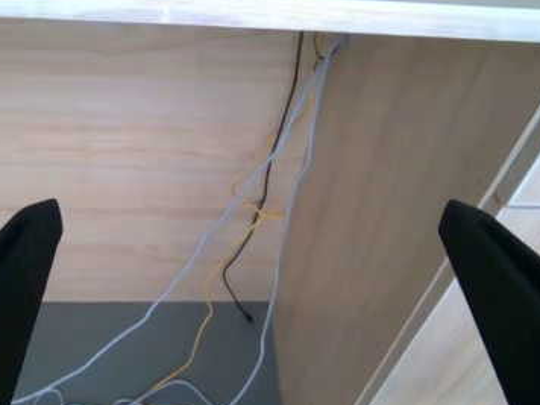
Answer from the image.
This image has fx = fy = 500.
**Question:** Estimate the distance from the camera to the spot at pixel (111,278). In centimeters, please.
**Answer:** 119.1 centimeters

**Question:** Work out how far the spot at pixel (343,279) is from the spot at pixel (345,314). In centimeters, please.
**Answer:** 5.1 centimeters

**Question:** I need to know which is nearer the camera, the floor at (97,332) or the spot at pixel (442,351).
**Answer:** the spot at pixel (442,351)

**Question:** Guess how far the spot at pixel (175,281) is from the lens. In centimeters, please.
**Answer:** 121.6 centimeters

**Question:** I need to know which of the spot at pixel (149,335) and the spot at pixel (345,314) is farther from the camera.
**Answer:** the spot at pixel (149,335)

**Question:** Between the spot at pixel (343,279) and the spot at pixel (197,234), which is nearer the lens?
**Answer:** the spot at pixel (343,279)

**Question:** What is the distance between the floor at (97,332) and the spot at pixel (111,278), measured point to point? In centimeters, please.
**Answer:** 13.7 centimeters

